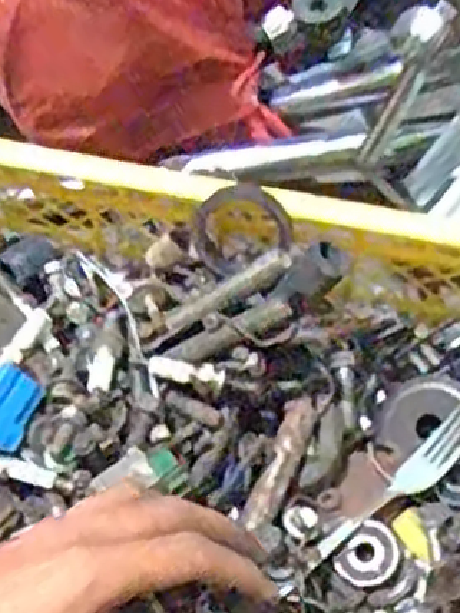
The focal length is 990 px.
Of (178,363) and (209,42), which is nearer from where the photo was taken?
(178,363)

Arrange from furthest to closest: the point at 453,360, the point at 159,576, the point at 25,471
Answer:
the point at 453,360 → the point at 25,471 → the point at 159,576

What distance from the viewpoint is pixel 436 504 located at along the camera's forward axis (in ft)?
1.745

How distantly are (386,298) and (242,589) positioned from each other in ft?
0.706

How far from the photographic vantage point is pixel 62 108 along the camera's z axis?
0.587 m

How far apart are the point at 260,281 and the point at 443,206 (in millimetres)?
107

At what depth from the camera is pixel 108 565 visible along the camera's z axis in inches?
14.10

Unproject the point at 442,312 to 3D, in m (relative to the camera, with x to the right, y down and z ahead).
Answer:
(0.119, 0.004, 0.560)

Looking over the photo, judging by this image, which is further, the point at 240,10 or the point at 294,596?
the point at 240,10

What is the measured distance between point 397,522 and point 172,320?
163mm

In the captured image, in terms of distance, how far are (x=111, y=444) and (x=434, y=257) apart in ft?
0.638

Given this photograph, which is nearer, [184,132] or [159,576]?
[159,576]

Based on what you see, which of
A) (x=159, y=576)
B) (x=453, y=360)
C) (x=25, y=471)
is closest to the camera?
(x=159, y=576)

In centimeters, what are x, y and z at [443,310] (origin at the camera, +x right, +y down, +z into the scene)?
(11.9, 0.3, 56.0)

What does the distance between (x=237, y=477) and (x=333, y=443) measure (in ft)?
0.196

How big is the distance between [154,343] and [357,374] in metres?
0.124

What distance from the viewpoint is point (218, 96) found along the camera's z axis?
615 millimetres

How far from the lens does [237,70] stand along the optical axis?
0.609 metres

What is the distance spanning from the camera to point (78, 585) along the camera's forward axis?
0.351 metres

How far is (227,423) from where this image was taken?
0.507 meters

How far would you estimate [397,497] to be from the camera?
1.726 feet

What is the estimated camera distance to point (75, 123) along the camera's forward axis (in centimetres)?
59.5

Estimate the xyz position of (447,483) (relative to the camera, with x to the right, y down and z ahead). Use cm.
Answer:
(11.8, 9.6, 53.3)
